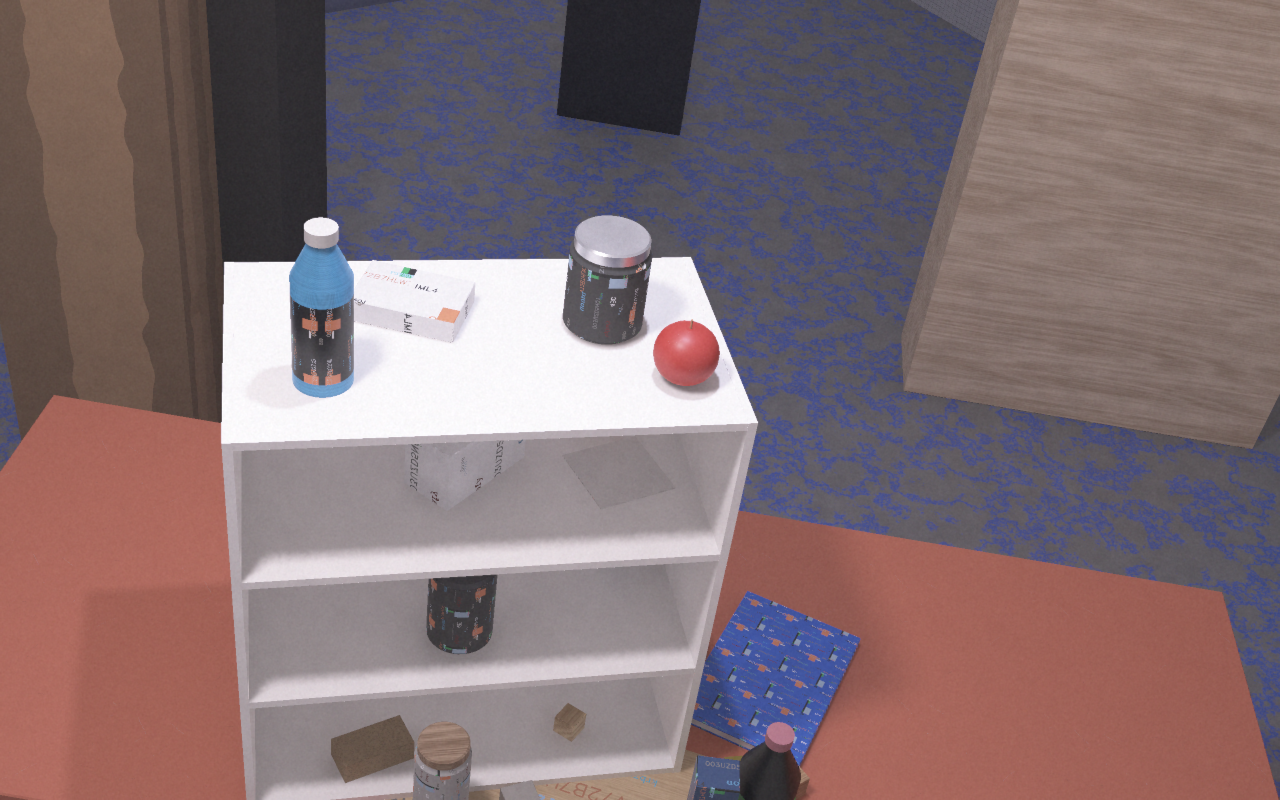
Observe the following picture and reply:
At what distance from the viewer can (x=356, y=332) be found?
4.866 feet

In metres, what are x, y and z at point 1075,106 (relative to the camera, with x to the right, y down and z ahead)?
(0.895, -0.603, 3.048)

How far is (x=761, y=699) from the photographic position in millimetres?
1877

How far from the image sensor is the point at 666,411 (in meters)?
1.445

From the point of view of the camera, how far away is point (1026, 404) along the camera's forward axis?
3.521 metres

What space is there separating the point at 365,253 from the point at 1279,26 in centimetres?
213.3

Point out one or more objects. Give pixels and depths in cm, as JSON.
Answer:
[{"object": "bottle", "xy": [322, 314], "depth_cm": 133.8}, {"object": "box", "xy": [372, 748], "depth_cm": 171.0}]

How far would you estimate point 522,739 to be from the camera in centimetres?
178.5

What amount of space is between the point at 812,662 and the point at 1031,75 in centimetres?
158.1

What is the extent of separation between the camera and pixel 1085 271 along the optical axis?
10.768 ft

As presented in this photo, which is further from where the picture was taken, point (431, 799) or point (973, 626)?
point (973, 626)

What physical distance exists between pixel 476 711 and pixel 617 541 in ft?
1.270

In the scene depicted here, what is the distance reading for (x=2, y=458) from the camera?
299.2cm

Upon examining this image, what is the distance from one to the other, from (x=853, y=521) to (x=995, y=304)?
624 millimetres

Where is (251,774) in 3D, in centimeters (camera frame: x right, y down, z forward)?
(-42.7, 41.1, 163.0)

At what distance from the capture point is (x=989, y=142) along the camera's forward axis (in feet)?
10.233

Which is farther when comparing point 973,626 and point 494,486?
point 973,626

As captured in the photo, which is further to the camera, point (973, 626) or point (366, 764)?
point (973, 626)
